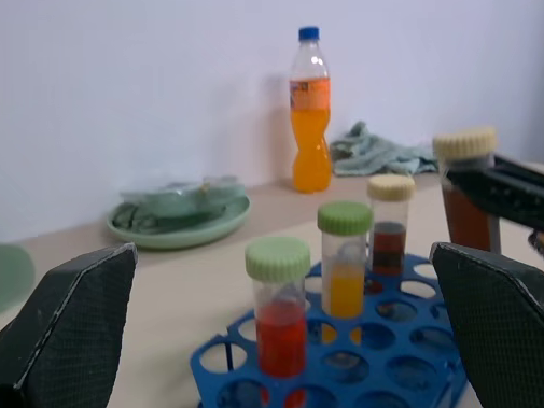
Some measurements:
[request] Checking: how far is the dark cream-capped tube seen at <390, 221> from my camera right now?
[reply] 319 millimetres, roughly.
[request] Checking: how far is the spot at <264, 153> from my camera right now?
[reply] 742 millimetres, roughly.
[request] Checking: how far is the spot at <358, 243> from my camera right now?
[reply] 262 millimetres, roughly.
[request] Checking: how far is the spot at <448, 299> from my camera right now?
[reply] 96 millimetres, roughly.
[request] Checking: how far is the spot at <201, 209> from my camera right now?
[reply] 531 millimetres, roughly.
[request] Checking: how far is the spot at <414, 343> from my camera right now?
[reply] 266 millimetres, roughly.
